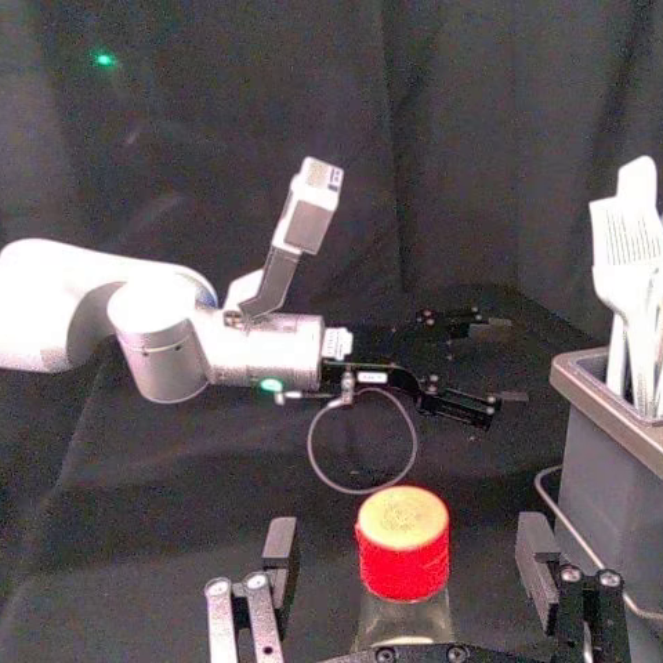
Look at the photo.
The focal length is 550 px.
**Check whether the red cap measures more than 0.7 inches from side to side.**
Yes

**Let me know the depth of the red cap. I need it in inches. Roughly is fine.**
6 inches

